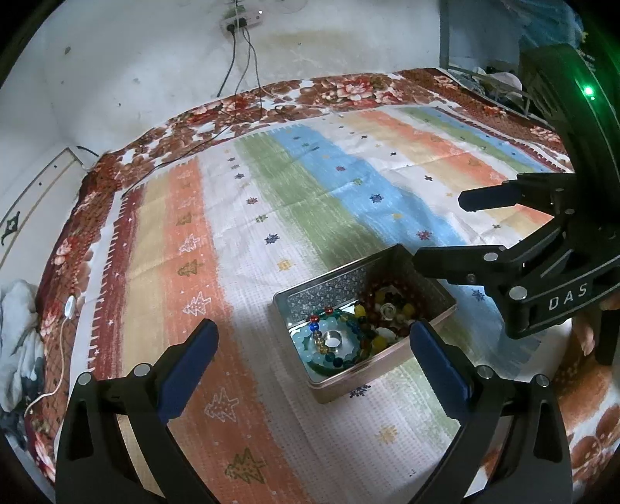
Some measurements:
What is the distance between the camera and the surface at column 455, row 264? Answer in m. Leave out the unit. 0.098
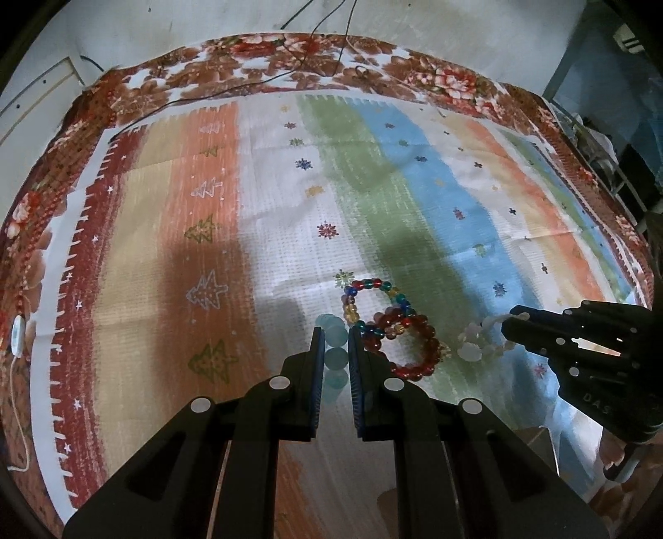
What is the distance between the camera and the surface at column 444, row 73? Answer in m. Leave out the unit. 0.611
